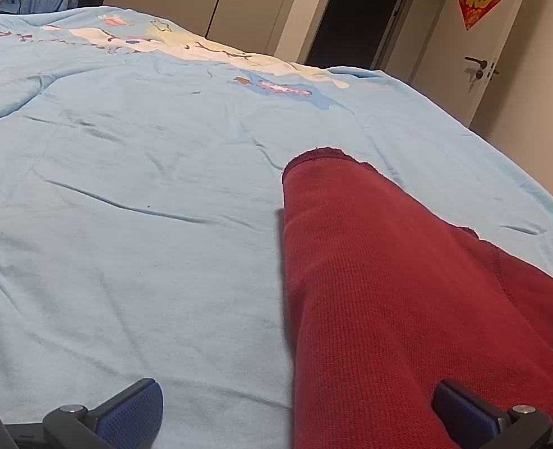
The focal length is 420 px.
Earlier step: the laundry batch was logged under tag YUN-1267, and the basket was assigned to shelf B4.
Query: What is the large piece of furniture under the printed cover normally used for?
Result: It is a bed, normally used for sleeping or resting.
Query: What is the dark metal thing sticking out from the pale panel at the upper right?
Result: It is a door handle.
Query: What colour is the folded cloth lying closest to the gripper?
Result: The folded cloth is dark red.
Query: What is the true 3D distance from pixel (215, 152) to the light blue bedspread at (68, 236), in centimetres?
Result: A string stretched from pixel (215, 152) to the light blue bedspread at (68, 236) would measure 20.7 cm.
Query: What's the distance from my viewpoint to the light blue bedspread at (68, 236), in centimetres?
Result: The camera depth at the light blue bedspread at (68, 236) is 22.0 cm.
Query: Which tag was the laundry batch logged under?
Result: The laundry batch was logged under tag YUN-1267.
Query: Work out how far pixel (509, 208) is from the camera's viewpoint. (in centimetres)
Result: Measured from the camera, pixel (509, 208) is 57.1 cm away.
